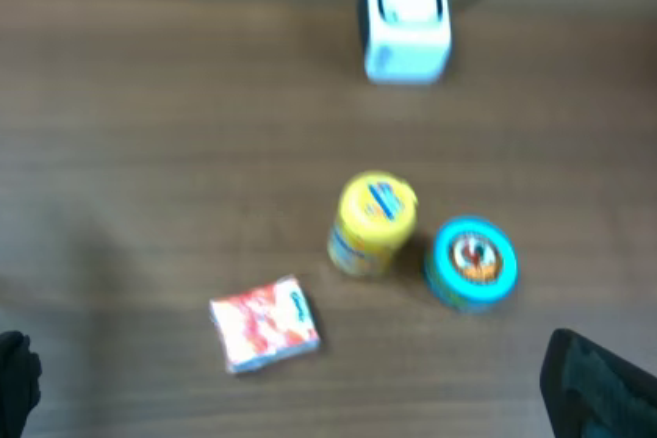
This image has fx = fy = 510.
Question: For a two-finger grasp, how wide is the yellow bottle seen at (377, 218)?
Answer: It measures about 5.4 cm.

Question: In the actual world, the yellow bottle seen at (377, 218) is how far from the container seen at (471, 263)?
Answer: Straight line: 11.2 cm.

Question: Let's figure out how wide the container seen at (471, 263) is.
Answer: 7.3 cm, roughly.

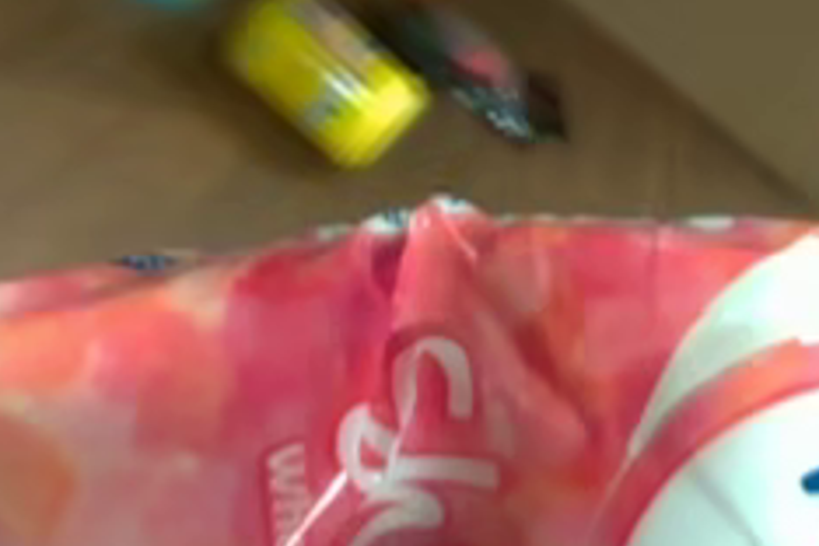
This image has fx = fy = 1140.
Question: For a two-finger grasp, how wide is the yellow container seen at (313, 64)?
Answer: It measures about 6.0 cm.

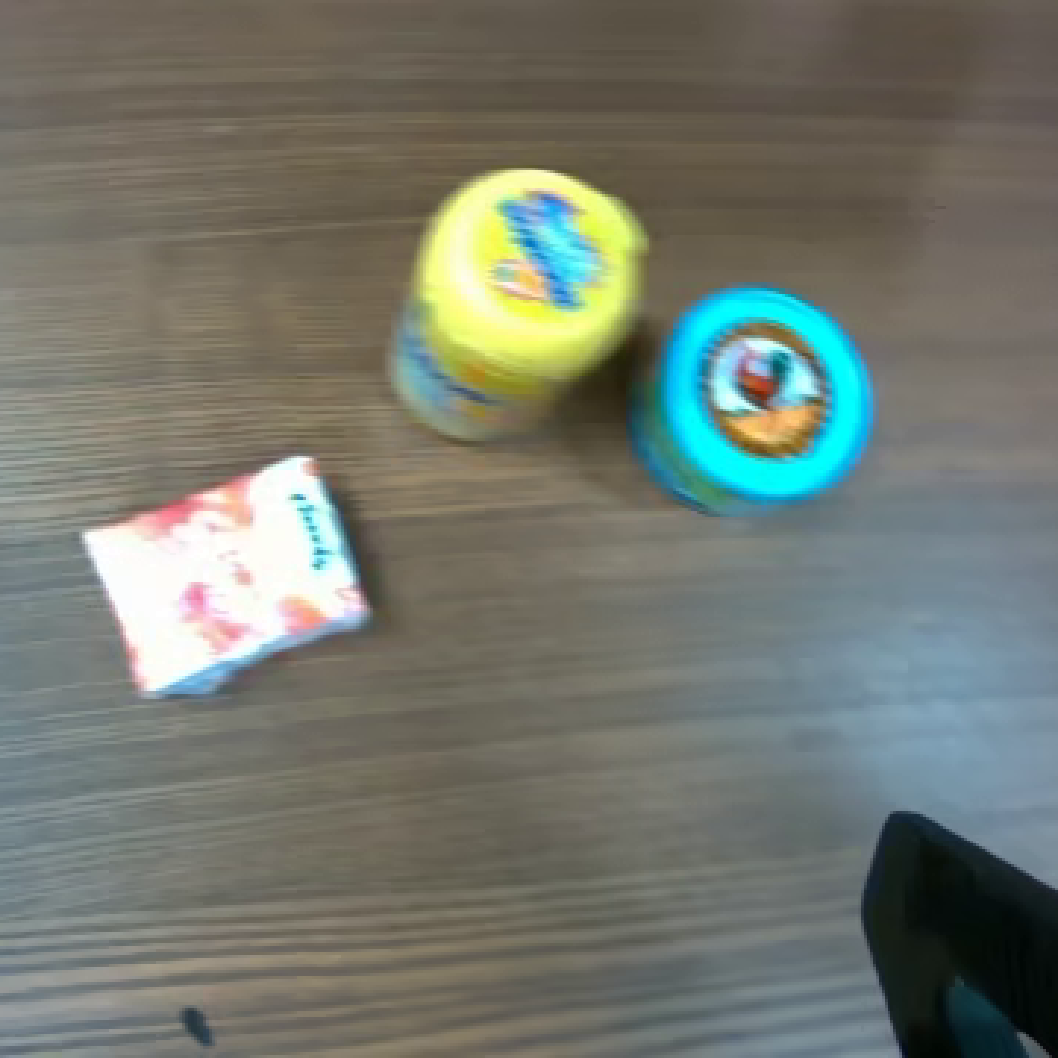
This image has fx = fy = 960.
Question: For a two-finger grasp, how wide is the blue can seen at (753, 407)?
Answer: It measures about 7.4 cm.

